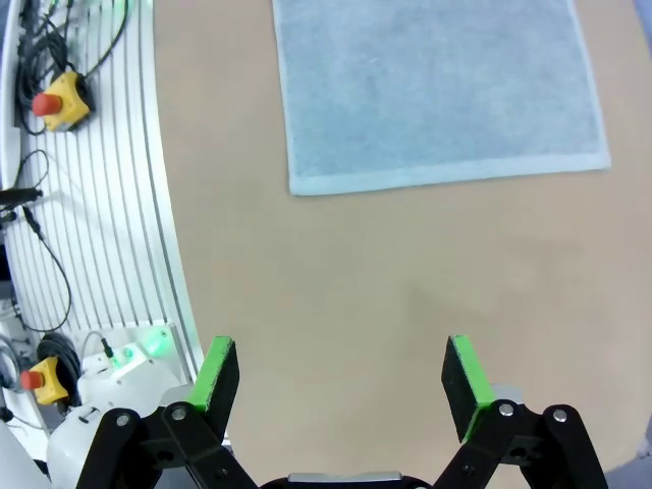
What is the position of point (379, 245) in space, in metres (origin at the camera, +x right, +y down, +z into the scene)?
(0.049, -0.009, 0.352)

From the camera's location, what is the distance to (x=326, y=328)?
37.1cm

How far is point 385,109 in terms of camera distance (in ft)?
1.081

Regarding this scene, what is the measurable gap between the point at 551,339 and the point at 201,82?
46.9 cm

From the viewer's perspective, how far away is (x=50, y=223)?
1.789 ft

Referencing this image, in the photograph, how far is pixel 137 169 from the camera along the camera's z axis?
51.0 cm

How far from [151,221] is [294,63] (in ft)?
1.099

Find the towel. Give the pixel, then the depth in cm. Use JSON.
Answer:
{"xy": [438, 87], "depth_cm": 32.0}

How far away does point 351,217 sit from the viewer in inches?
13.82

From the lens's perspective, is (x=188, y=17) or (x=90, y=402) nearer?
(x=188, y=17)

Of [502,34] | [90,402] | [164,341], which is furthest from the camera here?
[164,341]

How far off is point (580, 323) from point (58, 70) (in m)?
0.860

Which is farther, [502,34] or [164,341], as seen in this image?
[164,341]

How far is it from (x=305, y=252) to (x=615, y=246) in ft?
1.137

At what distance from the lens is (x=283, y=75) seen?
1.095ft

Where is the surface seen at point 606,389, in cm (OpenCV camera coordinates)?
(35.5, 17.2, 35.2)

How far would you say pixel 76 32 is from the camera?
1.565ft

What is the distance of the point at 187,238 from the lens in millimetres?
371
